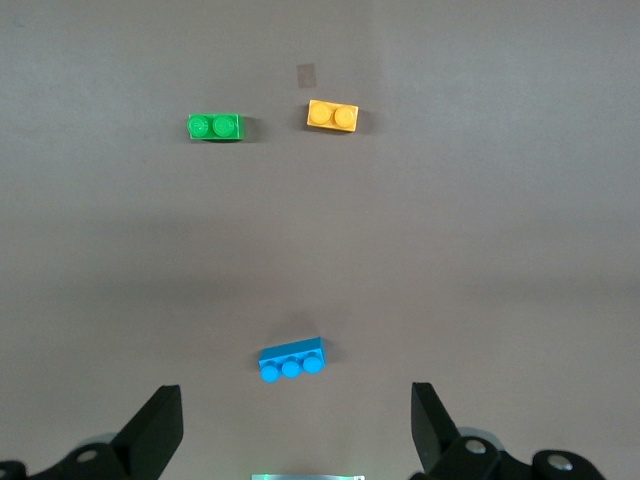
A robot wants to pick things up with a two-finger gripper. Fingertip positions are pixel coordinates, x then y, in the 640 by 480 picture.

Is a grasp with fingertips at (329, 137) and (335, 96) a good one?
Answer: Yes

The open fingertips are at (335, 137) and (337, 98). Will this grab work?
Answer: Yes

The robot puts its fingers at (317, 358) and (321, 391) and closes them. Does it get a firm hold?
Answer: No

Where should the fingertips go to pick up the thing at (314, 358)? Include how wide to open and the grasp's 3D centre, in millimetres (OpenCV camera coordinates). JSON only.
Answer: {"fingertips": [[296, 339], [303, 372]], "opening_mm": 57, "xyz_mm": [-35, 169, 585]}

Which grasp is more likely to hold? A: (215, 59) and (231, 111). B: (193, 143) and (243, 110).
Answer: B

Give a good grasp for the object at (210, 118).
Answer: [[217, 107], [219, 147]]

